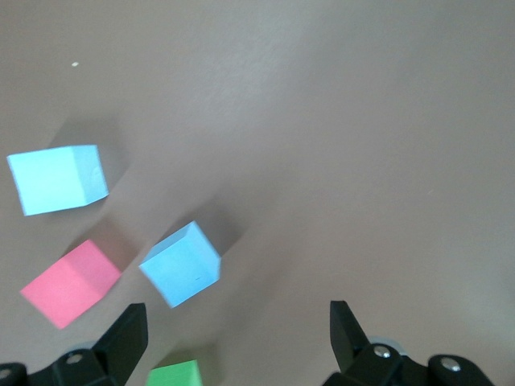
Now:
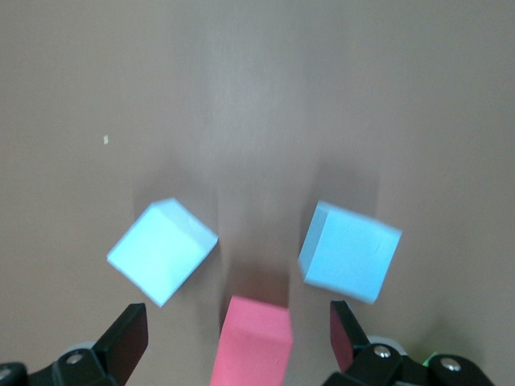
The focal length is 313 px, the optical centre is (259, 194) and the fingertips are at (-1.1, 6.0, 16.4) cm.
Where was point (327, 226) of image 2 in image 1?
[177, 243]
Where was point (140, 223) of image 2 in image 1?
[52, 151]
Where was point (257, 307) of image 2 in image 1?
[101, 257]
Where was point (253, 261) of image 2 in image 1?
[120, 227]
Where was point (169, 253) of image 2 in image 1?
[58, 186]
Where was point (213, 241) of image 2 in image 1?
[102, 195]
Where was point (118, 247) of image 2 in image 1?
[24, 154]
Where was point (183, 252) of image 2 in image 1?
[70, 192]
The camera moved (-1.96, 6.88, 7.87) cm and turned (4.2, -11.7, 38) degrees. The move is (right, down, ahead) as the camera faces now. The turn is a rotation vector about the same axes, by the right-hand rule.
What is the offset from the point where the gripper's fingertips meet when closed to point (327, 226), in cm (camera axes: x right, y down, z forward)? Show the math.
Same point in image 1: (177, 243)
Lens distortion: small
Without the rotation = (177, 243) rotated by (-4.2, 11.7, -38) degrees = (292, 284)
Shift in y = 284 - 226 = 58 px
Pixels from centre = 284 - 194 = 90 px
Depth = (focal length * move down - pixels from centre * move ahead) / shift = (313 * 6.88 - 90 * 7.87) / 58 = (2153.44 - 708.3) / 58 = 1445.14 / 58 = 24.9 cm
Right of the camera = (x - centre x) * depth / focal length = (327 - 259) * 24.9 / 313 = 5.4 cm
Down from the camera = (y - centre y) * depth / focal length = (226 - 194) * 24.9 / 313 = 2.5 cm
From the fingertips = (right, down, depth) - fingertips = (5.4, 2.5, 24.9) - (-1.1, 6.0, 16.4) = (6.5, -3.5, 8.5) cm
Between the fingers? no
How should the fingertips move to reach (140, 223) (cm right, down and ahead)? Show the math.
Same point in image 1: (52, 151)
Lens distortion: small
Without the rotation = (52, 151) rotated by (-4.2, 11.7, -38) degrees = (151, 280)
Shift in y = 280 - 223 = 57 px
Pixels from centre = 280 - 194 = 86 px
Depth = (focal length * move down - pixels from centre * move ahead) / shift = (313 * 6.88 - 86 * 7.87) / 57 = (2153.44 - 676.82) / 57 = 1476.62 / 57 = 25.9 cm
Right of the camera = (x - centre x) * depth / focal length = (140 - 259) * 25.9 / 313 = -9.8 cm
Down from the camera = (y - centre y) * depth / focal length = (223 - 194) * 25.9 / 313 = 2.4 cm
From the fingertips = (right, down, depth) - fingertips = (-9.8, 2.4, 25.9) - (-1.1, 6.0, 16.4) = (-8.7, -3.6, 9.5) cm
Between the fingers? no
